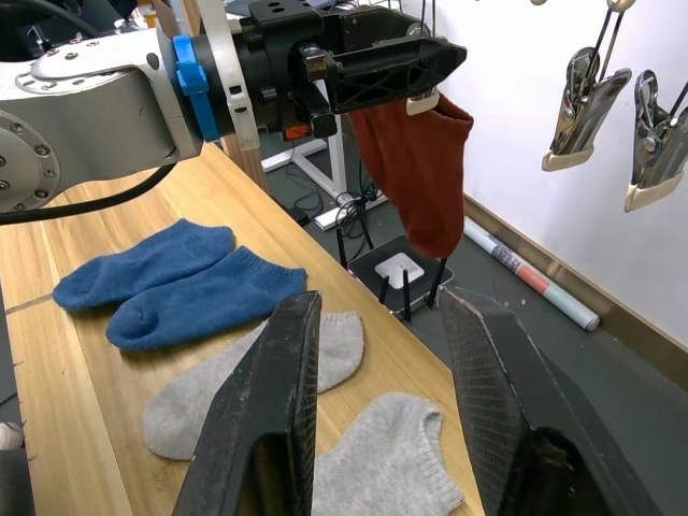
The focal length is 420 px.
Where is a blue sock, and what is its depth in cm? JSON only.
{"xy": [185, 247], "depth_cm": 43.2}
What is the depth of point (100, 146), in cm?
19.0
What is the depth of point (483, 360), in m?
0.073
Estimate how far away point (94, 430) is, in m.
0.325
